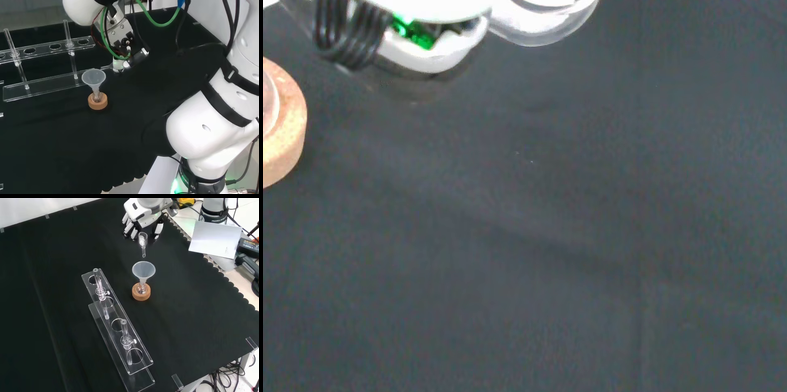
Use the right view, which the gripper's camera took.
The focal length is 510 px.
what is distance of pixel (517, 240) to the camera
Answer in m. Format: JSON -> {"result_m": 0.35}
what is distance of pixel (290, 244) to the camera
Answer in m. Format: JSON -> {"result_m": 0.29}
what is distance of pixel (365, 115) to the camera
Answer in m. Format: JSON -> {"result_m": 0.34}
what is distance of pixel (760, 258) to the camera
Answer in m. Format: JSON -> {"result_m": 0.45}
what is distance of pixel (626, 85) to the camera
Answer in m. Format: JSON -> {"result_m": 0.48}
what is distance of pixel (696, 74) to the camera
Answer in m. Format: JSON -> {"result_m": 0.54}
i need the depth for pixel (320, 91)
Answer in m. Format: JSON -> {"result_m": 0.34}
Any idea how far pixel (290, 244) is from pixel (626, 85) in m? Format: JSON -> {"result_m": 0.32}
